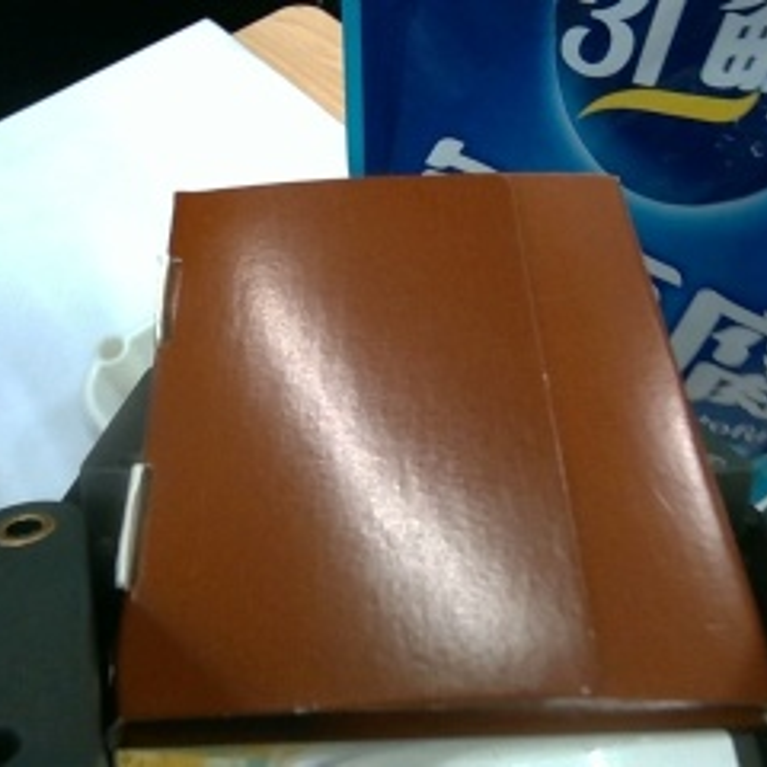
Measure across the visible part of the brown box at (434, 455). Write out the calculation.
True size ≈ 5.9 cm
Edge pixels: (148, 463), (698, 449)
Apparent size = √((698 - 148)² + (463 - 449)²) = 550 px
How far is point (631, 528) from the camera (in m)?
0.069
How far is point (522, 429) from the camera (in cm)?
7.5
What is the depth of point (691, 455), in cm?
7.3
